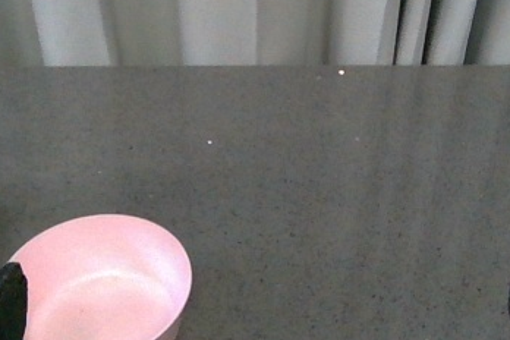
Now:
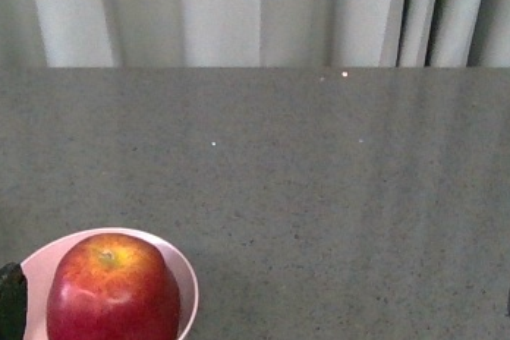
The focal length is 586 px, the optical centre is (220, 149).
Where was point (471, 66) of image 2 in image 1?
[468, 64]
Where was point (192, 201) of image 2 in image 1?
[188, 200]
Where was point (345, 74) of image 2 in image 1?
[342, 72]
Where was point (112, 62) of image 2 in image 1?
[108, 60]
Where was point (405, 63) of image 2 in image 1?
[402, 61]
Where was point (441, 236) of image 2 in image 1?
[437, 234]
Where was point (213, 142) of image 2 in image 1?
[209, 141]
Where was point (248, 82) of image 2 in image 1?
[245, 81]
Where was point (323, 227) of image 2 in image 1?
[318, 225]
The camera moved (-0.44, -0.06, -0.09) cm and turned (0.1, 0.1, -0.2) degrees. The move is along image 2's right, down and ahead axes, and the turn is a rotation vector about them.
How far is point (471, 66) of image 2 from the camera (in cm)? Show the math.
Match in image 1: (468, 64)
Lens distortion: small
Without the rotation = (468, 64) rotated by (-0.1, -0.1, 0.2) degrees = (467, 66)
Parallax in x = 467 - 471 = -4 px, too small to triangulate
Depth: about 73.5 cm
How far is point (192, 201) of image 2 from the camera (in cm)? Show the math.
Match in image 1: (188, 200)
Lens distortion: small
Without the rotation = (188, 200) rotated by (-0.1, -0.1, 0.2) degrees = (187, 201)
Parallax in x = 187 - 192 = -5 px, too small to triangulate
Depth: about 50.3 cm
